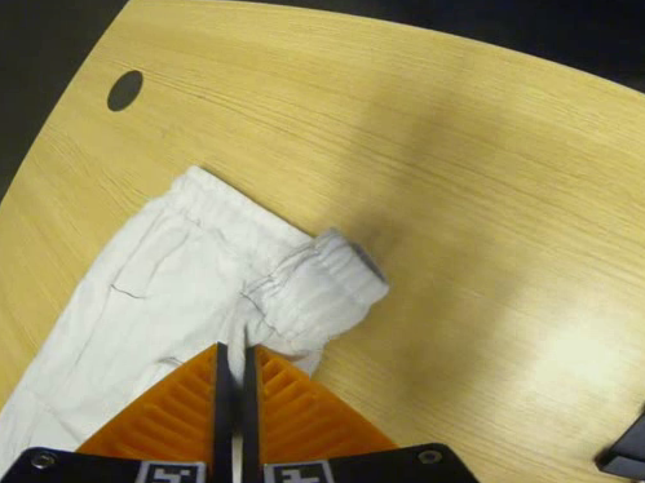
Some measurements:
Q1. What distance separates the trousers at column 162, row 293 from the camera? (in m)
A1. 0.283 m.

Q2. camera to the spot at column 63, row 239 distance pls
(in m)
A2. 0.353 m.

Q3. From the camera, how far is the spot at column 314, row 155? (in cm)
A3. 27.3 cm.

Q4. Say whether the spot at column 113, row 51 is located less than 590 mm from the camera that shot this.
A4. Yes.

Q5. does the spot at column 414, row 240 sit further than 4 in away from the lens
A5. Yes.

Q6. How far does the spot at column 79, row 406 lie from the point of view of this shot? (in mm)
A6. 287 mm.

